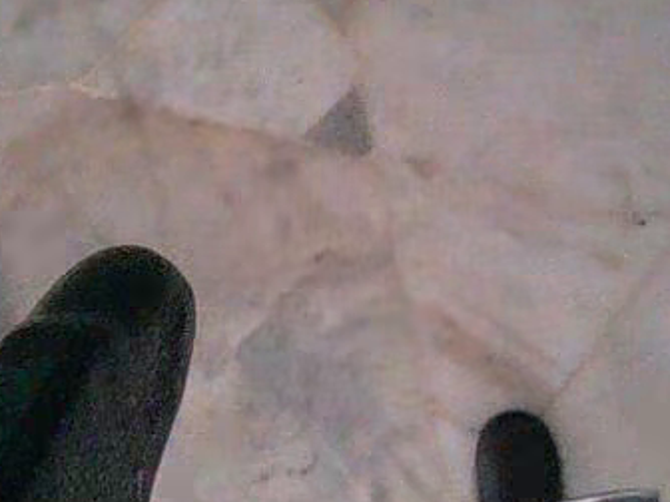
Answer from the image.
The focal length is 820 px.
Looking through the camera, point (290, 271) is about 66 cm away.
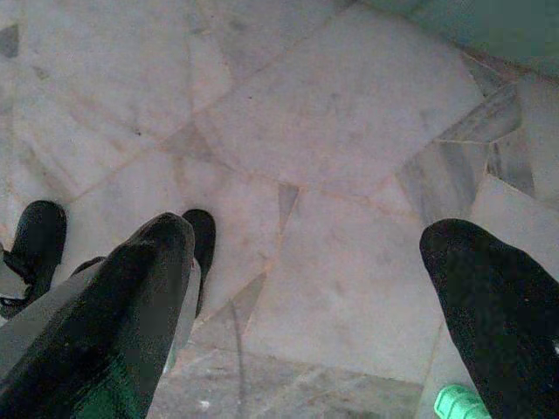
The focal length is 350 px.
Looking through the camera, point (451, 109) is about 67 cm away.
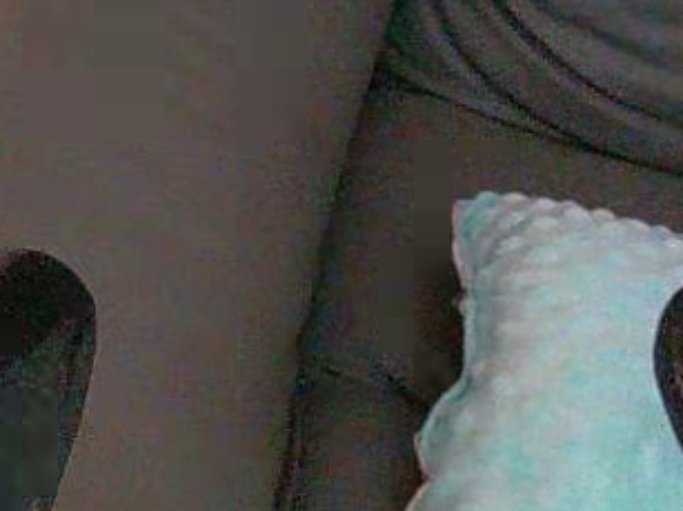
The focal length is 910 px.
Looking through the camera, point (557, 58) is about 57 cm away.
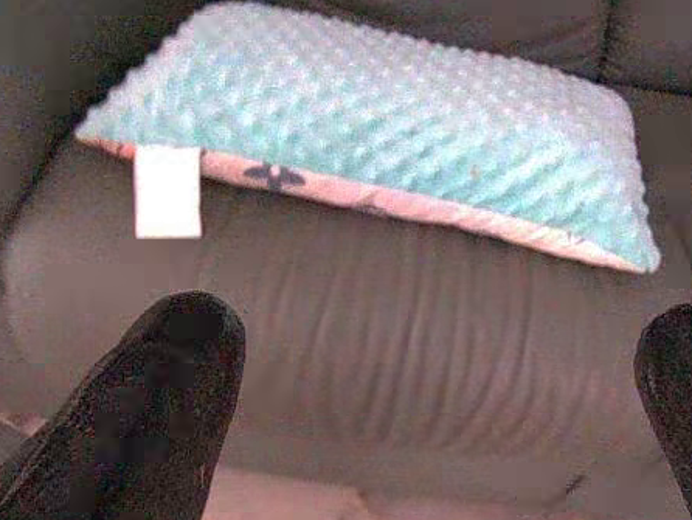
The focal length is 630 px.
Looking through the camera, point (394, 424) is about 51 cm away.
